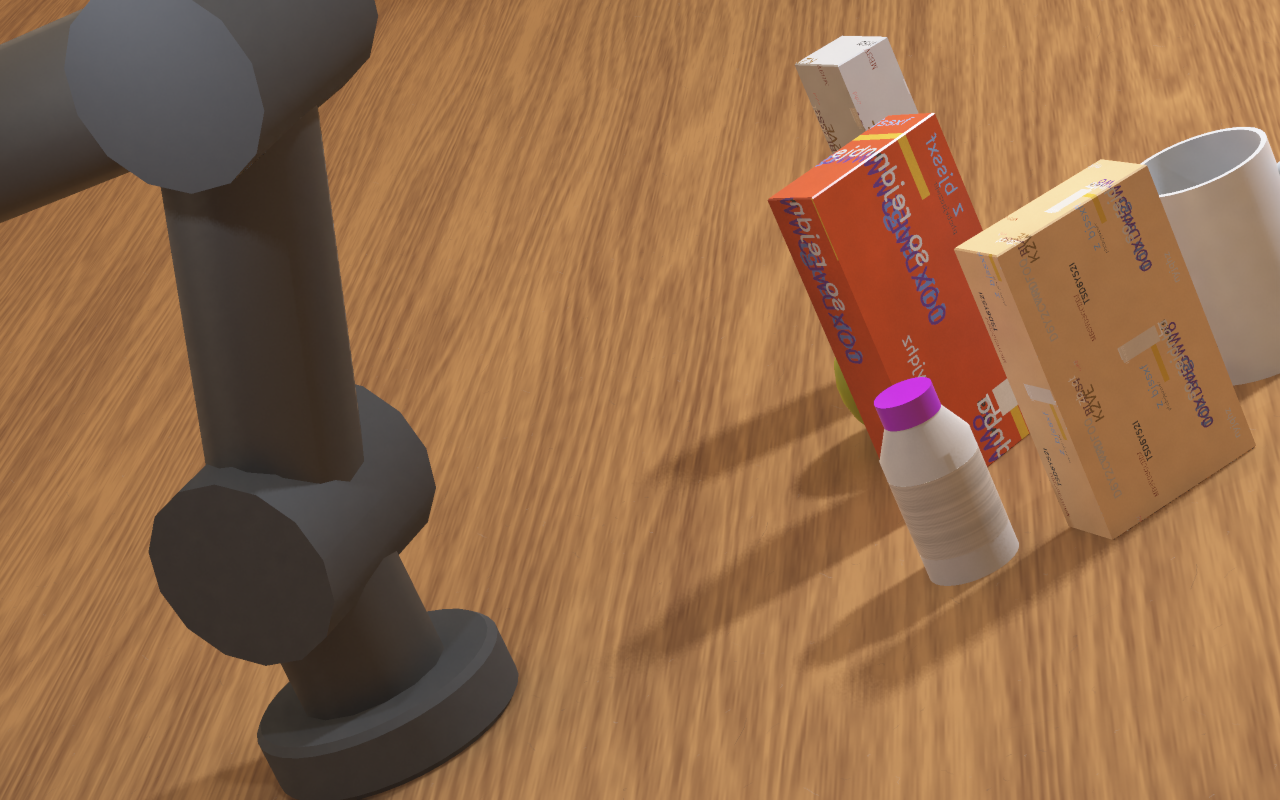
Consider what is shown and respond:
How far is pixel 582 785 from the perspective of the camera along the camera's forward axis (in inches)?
61.80

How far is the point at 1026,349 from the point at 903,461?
3.32 inches

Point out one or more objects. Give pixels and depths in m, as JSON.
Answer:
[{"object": "bottle", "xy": [942, 486], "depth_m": 1.578}]

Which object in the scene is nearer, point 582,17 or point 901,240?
point 901,240

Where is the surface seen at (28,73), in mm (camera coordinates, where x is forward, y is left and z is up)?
(1563, 293, 156)

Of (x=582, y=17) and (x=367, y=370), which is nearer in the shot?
(x=367, y=370)

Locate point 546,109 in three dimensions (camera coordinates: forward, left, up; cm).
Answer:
(280.1, 8.0, 24.9)

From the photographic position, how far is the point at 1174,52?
7.288ft

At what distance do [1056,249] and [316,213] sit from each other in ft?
1.160

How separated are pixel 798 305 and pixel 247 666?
429 millimetres

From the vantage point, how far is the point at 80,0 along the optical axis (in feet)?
14.465

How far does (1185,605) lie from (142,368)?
4.205 feet

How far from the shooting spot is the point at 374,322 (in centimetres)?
243.1

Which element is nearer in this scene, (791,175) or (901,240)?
(901,240)

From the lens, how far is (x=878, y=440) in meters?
1.709

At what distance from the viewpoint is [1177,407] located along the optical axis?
5.173 ft

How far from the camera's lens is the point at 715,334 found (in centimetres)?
208.6

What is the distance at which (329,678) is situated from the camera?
166.5 cm
